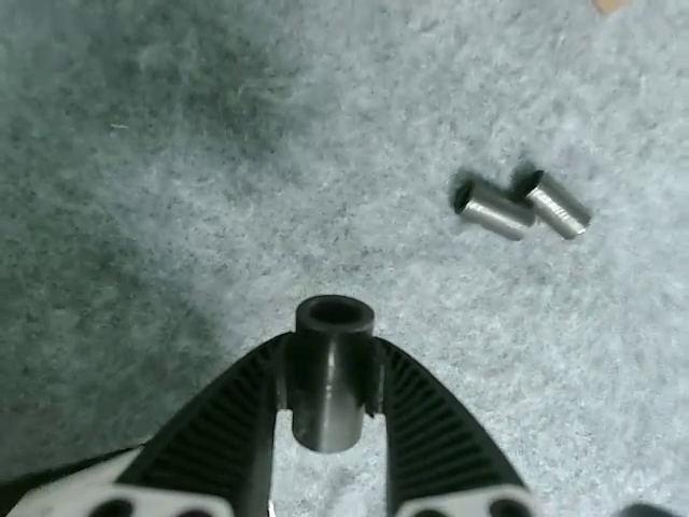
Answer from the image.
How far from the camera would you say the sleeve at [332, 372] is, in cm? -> 11.3 cm
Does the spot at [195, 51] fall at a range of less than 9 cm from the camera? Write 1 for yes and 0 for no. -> 0
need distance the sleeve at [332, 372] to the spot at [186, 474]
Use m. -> 0.041 m
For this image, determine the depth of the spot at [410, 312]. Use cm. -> 22.7 cm
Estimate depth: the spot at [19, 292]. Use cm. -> 18.9 cm
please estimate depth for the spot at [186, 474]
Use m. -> 0.080 m
